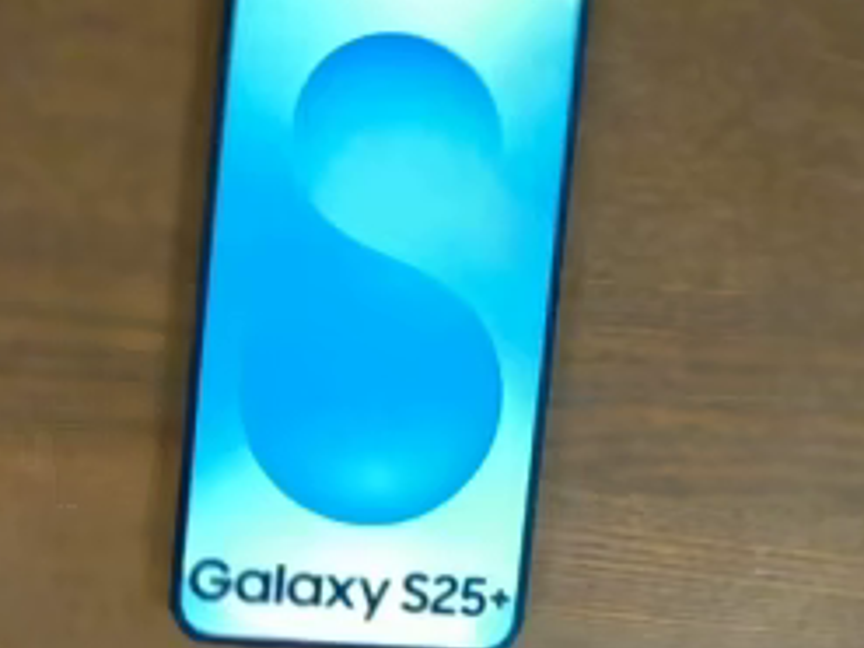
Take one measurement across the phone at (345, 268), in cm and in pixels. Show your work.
Actual size ≈ 7.6 cm
Endpoints: (204, 254), (556, 289)
Size in pixels = √((556 - 204)² + (289 - 254)²) = 354 px
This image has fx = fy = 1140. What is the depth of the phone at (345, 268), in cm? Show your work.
Depth = focal length × actual size / size in pixels = 1140 × 7.6 / 354 = 24.5 cm
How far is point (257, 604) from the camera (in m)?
0.243
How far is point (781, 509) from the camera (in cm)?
27.9
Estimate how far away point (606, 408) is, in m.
0.267
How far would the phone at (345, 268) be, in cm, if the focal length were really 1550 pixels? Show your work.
Depth = focal length × actual size / size in pixels = 1550 × 7.6 / 354 = 33.3 cm
